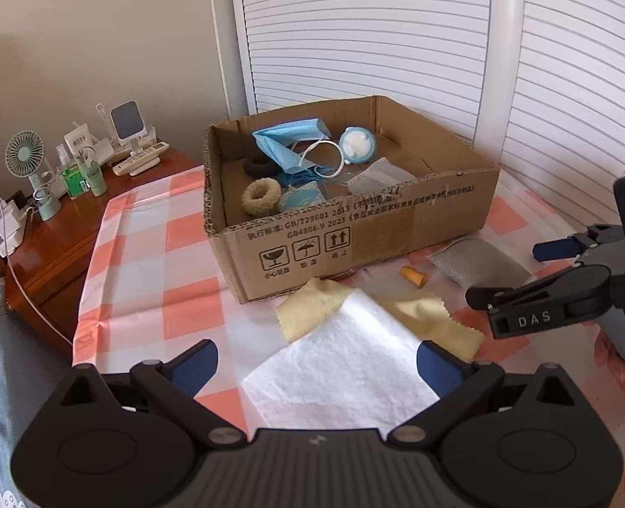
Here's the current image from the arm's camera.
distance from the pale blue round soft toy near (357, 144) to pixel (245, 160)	160 mm
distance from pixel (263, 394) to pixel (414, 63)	578 mm
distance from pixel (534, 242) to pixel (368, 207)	205 mm
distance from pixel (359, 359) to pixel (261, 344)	74 mm
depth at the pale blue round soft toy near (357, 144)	345 mm
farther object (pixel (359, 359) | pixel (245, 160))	pixel (245, 160)
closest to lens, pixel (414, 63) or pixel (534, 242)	pixel (534, 242)
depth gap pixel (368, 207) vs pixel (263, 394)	29 mm
